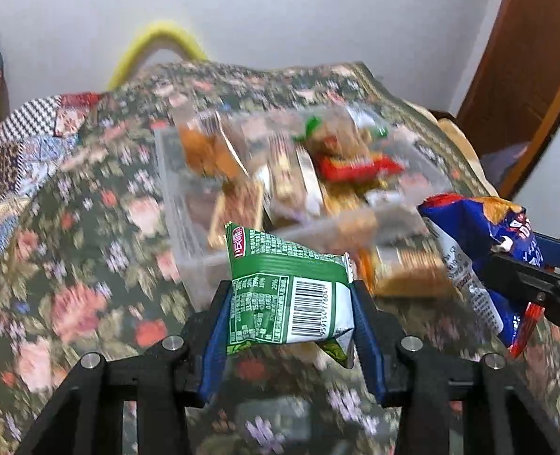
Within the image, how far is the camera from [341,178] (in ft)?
0.900

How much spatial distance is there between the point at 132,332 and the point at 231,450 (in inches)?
4.81

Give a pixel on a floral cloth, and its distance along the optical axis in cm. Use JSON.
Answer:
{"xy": [72, 287], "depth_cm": 21.7}

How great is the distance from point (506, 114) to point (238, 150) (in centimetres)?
213.9

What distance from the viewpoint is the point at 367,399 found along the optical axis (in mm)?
176

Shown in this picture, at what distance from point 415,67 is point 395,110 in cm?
152.5

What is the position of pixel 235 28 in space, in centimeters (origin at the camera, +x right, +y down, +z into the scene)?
(-22.6, -95.0, 114.2)

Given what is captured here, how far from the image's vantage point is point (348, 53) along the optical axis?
140.8 cm

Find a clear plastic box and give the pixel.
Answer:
(199, 258)

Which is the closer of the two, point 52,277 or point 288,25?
point 52,277

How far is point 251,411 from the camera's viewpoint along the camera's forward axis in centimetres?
17.0

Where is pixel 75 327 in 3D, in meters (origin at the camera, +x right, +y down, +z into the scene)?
(-0.176, 0.088, 0.193)

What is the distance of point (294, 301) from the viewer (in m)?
0.101

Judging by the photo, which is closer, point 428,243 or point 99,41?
point 428,243

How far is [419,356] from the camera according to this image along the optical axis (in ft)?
0.224

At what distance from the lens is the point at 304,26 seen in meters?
1.222

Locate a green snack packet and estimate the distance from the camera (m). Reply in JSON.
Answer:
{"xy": [289, 287], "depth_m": 0.103}

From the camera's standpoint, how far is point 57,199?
281 mm

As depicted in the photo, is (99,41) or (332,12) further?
(332,12)

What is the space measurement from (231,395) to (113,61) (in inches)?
57.45
